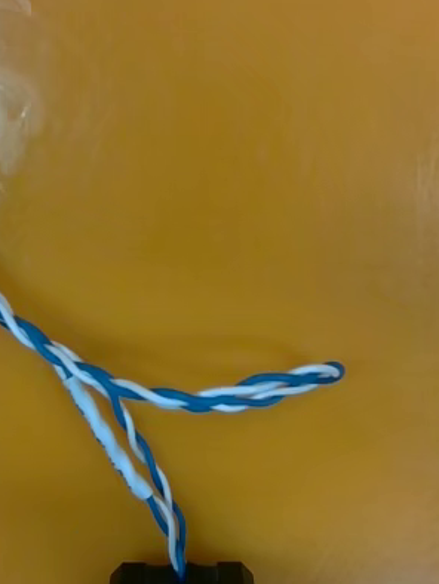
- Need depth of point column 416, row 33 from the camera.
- 8.8 cm
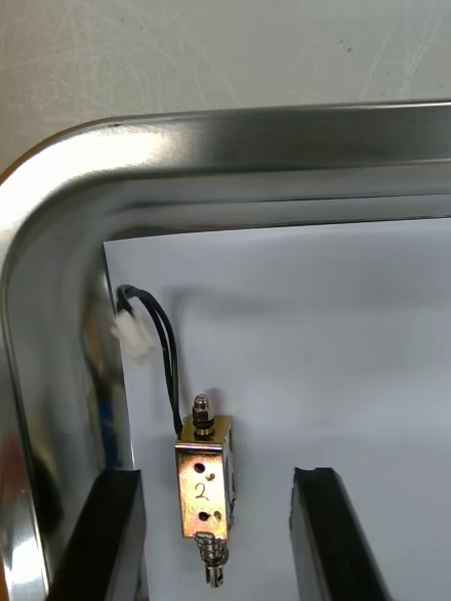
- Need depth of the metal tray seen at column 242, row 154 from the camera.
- 7.8 cm
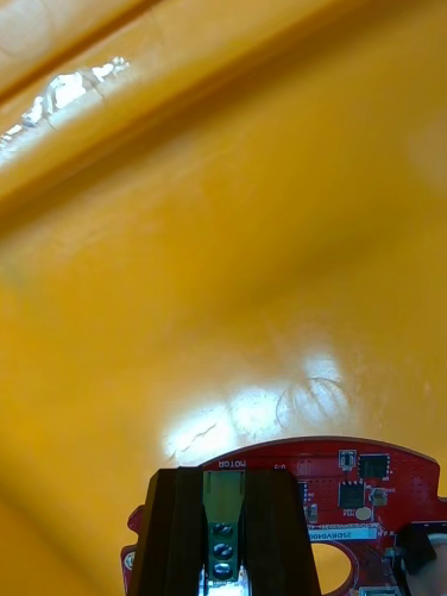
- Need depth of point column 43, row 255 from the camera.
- 16.9 cm
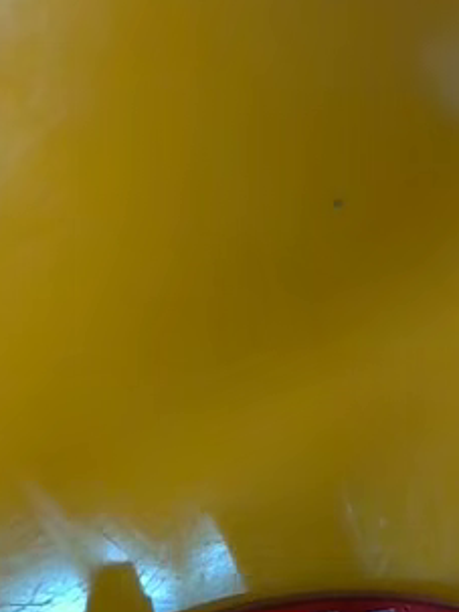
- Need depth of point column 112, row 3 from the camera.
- 7.3 cm
